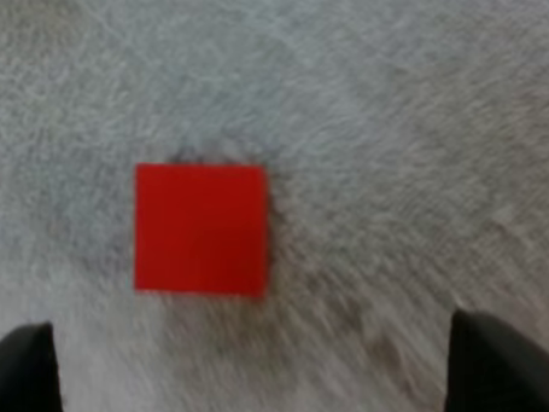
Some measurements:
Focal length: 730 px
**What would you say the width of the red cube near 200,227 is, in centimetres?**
4.1 cm

